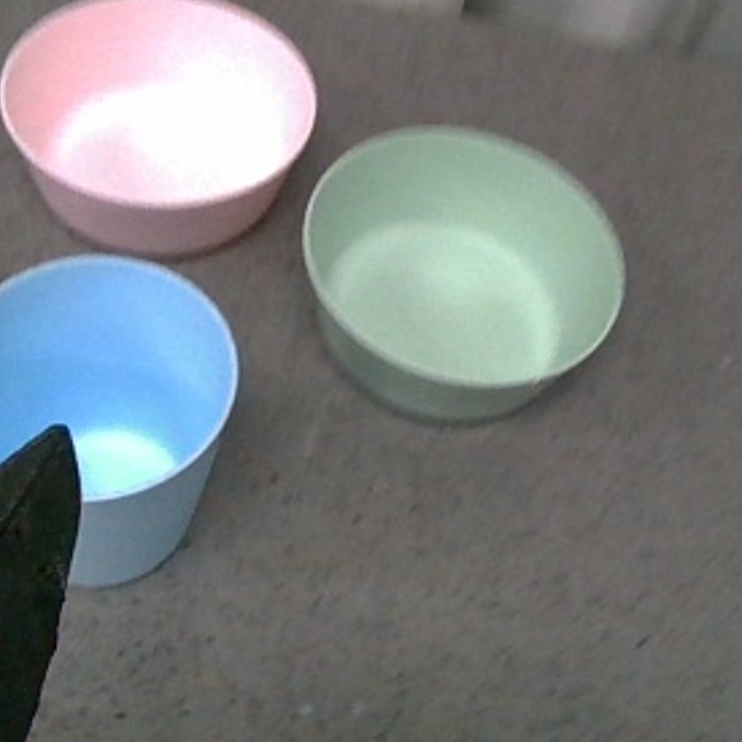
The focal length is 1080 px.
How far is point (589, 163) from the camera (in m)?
0.505
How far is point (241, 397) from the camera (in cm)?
38.1
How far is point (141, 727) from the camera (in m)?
0.302
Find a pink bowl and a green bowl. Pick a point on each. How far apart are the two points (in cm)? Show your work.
Pink bowl: pixel (157, 109), depth ≈ 46.3 cm
Green bowl: pixel (462, 263), depth ≈ 43.8 cm
Offset in the image plane ≈ 14.5 cm
Depth offset = 46.3 − 43.8 = 2.5 cm
Straight-line distance = √(offset in the image plane² + depth offset²) = √(14.5² + 2.5²) = 14.7 cm
